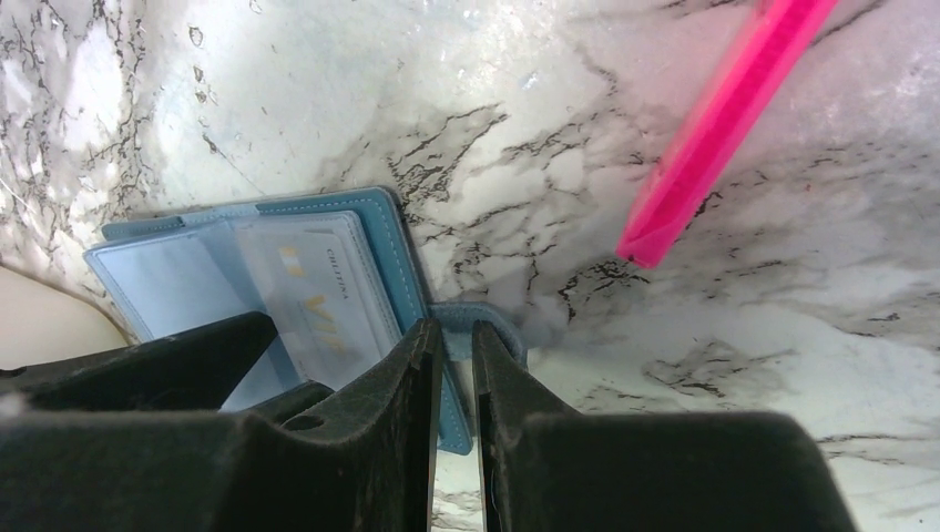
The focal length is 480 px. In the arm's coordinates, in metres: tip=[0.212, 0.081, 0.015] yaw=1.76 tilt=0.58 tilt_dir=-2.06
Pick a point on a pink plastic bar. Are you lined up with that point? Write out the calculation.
Pink plastic bar: pixel (772, 41)
Spot straight below the gripper: (460, 324)
Gap right in the picture ~ 0.064 m
Gap up in the picture ~ 0.084 m
Picture right, in the arm's axes = (cos(yaw), sin(yaw)) = (cos(1.76), sin(1.76)) = (-0.188, 0.982)
Picture up, in the arm's axes = (-sin(yaw), cos(yaw)) = (-0.982, -0.188)
Move = gap right * picture right + gap up * picture up = 0.064 * (-0.188, 0.982) + 0.084 * (-0.982, -0.188) = (-0.095, 0.047) m
Target = tip + move = (0.212, 0.081) + (-0.095, 0.047) = (0.117, 0.128) m
Length of the move = sqrt((-0.095)**2 + 0.047**2) = 0.106 m
Lined up (within 0.02 m)? 0.106 >= 0.02, so no
